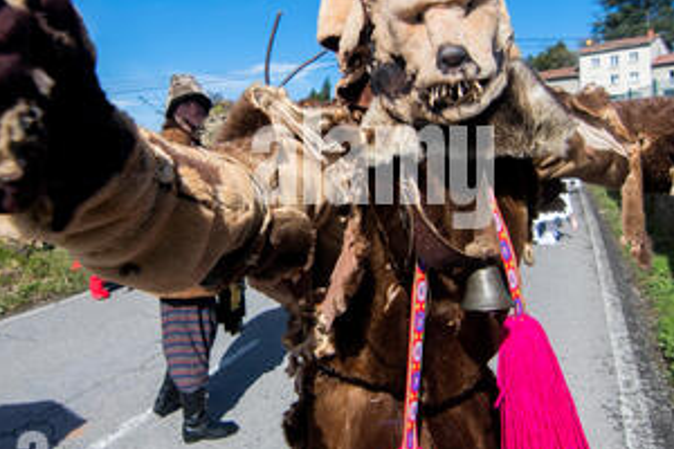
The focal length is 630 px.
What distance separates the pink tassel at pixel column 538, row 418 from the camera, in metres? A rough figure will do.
1.25 m

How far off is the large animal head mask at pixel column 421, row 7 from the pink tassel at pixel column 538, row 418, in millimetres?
817 mm

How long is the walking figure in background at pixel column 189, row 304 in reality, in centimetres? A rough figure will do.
164 cm

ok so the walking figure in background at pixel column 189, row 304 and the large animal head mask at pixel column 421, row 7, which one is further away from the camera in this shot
the walking figure in background

